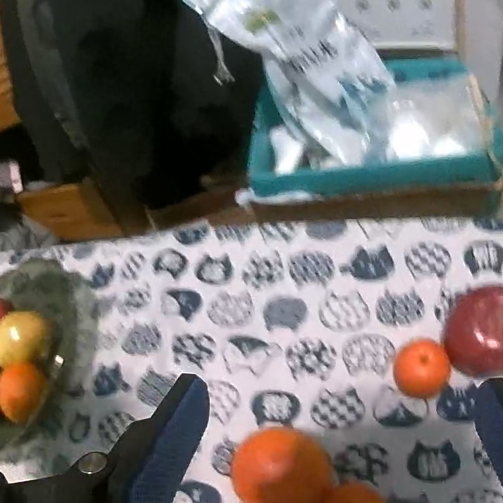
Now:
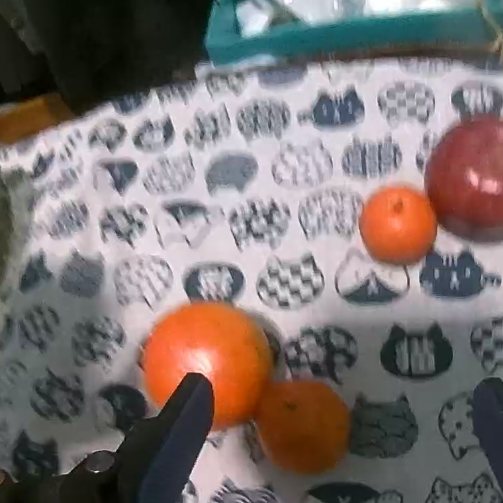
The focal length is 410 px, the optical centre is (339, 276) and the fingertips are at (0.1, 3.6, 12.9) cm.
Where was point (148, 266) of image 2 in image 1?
[218, 388]
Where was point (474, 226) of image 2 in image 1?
[478, 370]
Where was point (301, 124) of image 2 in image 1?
[343, 275]
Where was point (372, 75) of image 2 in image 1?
[400, 234]
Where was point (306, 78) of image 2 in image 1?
[346, 233]
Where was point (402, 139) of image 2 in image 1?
[423, 292]
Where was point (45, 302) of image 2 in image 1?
[123, 409]
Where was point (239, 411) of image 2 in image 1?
out of view
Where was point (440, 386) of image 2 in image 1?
[451, 486]
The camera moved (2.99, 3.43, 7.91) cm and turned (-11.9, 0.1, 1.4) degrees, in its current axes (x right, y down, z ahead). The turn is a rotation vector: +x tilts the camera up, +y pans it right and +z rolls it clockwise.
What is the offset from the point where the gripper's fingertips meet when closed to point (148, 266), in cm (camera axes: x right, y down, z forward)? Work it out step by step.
In image 1: (218, 388)
Lens distortion: too large to triangulate
Estimated depth ≈ 25.7 cm
Right of the camera ≈ -13.0 cm
Down from the camera ≈ -0.7 cm
Offset = (right, down, depth) - fingertips = (-13.0, -0.7, 25.7) - (0.1, 3.6, 12.9) = (-13.1, -4.3, 12.8) cm
Between the fingers? no
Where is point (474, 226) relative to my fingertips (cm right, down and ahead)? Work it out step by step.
In image 1: (478, 370)
Lens distortion: too large to triangulate
Estimated depth ≈ 20.9 cm
Right of the camera ≈ 7.2 cm
Down from the camera ≈ -2.7 cm
Offset = (right, down, depth) - fingertips = (7.2, -2.7, 20.9) - (0.1, 3.6, 12.9) = (7.1, -6.3, 8.0) cm
Between the fingers? no
